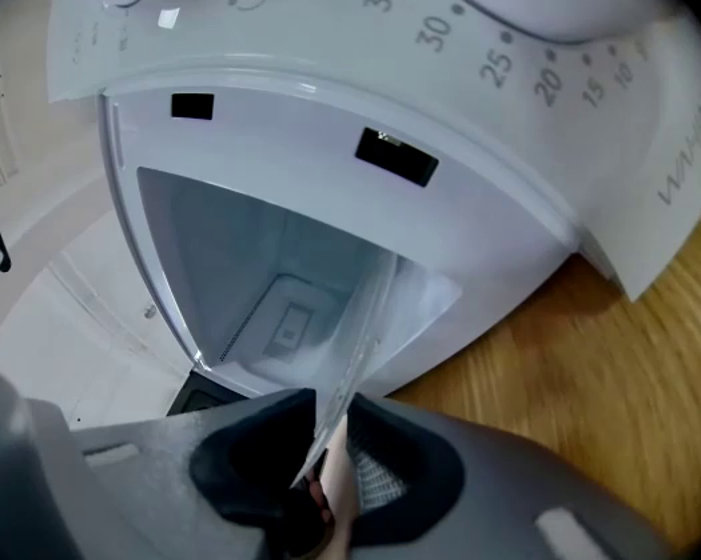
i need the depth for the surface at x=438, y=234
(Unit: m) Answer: 0.069
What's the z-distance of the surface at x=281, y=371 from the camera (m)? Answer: 0.295
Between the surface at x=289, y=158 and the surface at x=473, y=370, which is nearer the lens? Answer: surface at x=289, y=158
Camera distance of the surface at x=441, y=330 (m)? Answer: 0.099
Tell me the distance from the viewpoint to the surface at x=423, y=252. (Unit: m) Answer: 0.075
